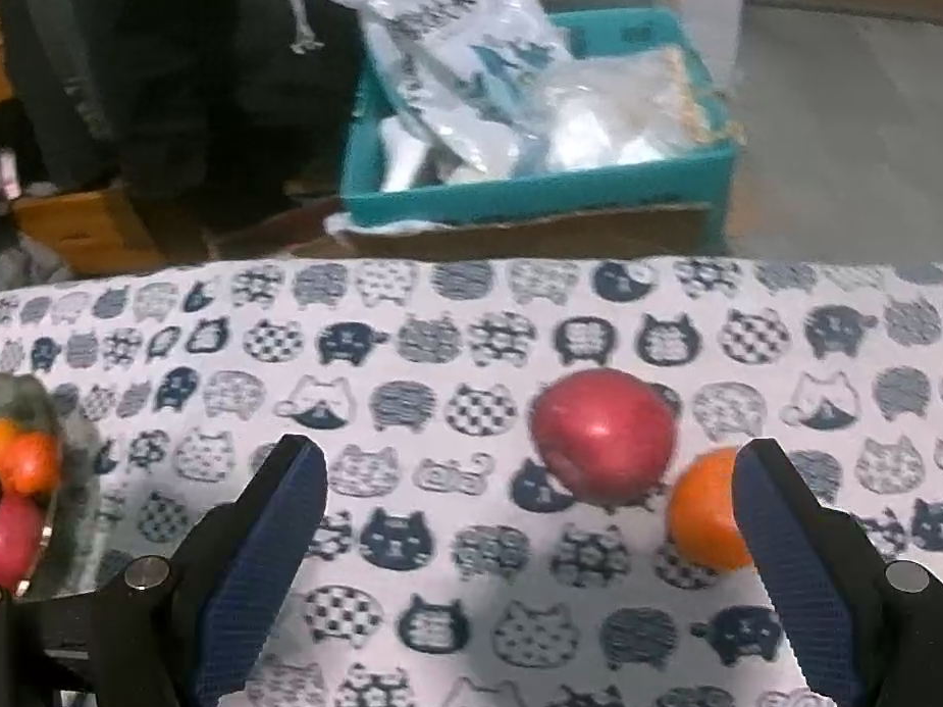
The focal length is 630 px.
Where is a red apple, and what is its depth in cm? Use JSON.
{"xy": [605, 433], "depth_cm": 29.5}
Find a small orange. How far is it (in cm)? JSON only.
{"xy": [706, 534], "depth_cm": 27.5}
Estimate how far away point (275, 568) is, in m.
0.09
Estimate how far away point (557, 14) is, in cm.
67.4
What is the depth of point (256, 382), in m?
0.38
